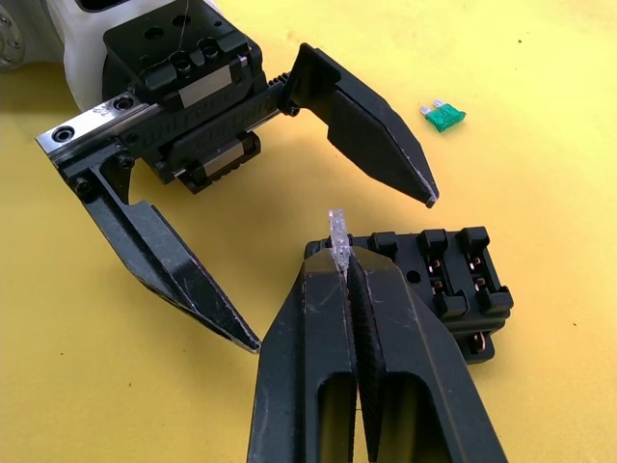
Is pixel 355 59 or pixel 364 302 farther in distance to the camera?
pixel 355 59

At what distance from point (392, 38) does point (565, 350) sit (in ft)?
0.63

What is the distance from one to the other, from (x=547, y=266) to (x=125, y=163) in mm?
168

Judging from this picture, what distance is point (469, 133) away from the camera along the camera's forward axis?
19.4 centimetres

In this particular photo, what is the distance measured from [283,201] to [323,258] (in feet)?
0.25

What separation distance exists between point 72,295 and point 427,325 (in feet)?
0.41

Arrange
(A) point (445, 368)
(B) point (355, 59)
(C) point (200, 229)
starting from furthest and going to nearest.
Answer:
(B) point (355, 59) → (C) point (200, 229) → (A) point (445, 368)

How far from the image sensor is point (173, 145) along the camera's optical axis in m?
0.13

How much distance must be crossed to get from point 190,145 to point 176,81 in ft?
0.08

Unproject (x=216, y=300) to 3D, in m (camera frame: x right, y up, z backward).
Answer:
(-0.024, -0.019, -0.099)

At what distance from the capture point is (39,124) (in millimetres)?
169

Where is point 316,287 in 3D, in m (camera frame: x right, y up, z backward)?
(0.002, -0.012, -0.075)

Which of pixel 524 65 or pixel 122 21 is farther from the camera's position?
pixel 524 65

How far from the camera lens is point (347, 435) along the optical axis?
0.201 feet

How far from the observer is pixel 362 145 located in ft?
0.46

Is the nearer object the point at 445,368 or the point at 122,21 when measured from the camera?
the point at 445,368

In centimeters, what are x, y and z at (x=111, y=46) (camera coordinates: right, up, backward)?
(-6.2, 5.8, -11.8)

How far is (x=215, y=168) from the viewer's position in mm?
152

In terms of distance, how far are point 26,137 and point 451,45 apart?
236 mm

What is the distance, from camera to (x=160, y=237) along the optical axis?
0.341ft

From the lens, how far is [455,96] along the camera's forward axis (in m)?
0.21

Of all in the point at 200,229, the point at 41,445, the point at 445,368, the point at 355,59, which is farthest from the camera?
the point at 355,59

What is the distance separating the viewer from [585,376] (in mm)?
136
